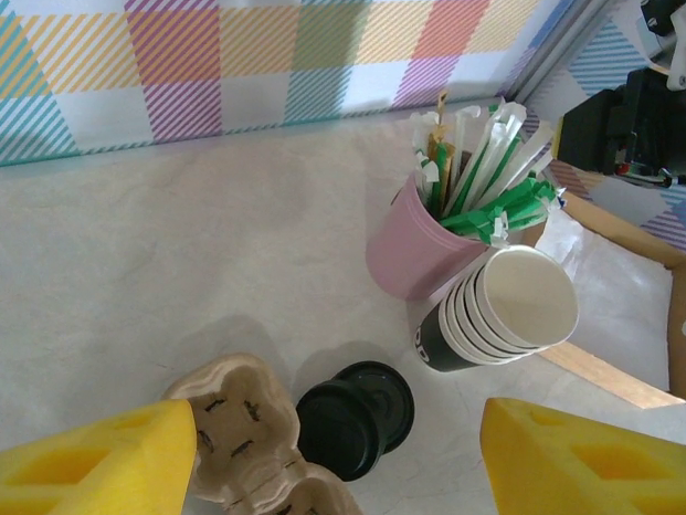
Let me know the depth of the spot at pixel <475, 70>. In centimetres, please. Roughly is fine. 67 centimetres
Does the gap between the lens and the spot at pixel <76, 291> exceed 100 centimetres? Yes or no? No
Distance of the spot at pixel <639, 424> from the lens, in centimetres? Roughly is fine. 53 centimetres
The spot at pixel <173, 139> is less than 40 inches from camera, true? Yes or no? Yes
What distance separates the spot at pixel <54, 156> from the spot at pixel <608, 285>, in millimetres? 718 millimetres
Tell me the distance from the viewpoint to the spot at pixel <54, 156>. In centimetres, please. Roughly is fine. 51 centimetres
